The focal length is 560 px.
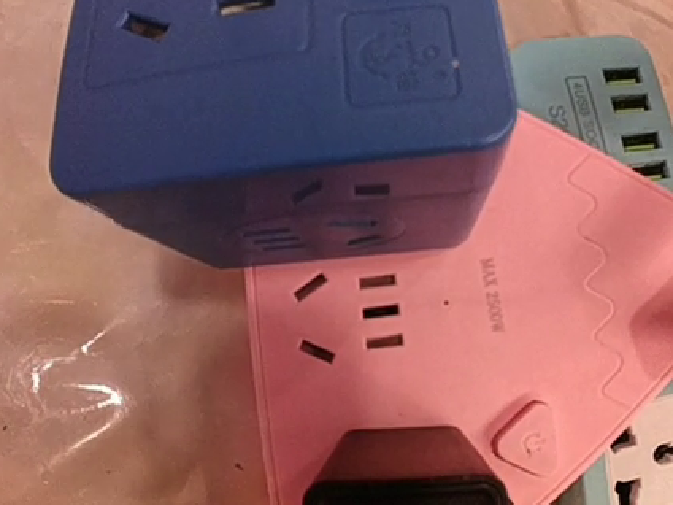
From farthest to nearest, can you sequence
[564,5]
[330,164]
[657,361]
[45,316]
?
[564,5] > [45,316] > [657,361] > [330,164]

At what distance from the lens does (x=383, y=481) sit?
6.1 cm

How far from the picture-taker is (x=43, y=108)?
0.142m

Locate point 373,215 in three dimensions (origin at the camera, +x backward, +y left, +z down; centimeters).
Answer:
(-7.7, -0.5, -0.5)

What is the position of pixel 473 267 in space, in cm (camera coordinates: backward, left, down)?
(-11.1, -2.8, 0.3)

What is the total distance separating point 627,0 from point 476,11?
0.256 metres

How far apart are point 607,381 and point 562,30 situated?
0.175 m

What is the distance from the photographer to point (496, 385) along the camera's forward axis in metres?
0.106

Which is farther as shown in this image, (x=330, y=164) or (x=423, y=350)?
(x=423, y=350)

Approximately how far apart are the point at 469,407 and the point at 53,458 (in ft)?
0.331

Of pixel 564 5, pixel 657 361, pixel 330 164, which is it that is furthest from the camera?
pixel 564 5

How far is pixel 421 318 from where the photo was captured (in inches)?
4.36

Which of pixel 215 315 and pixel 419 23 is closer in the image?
pixel 419 23

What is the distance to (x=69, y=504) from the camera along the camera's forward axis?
4.74 inches

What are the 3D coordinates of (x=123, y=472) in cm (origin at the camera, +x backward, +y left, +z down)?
(-12.7, 5.5, 5.5)

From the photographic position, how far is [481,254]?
0.366 ft

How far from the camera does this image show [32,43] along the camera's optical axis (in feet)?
0.475

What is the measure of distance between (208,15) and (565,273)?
0.279 feet

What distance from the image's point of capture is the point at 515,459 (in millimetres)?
102

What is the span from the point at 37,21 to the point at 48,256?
0.244 ft

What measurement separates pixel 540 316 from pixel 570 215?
0.023 meters

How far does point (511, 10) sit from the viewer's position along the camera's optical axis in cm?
21.1
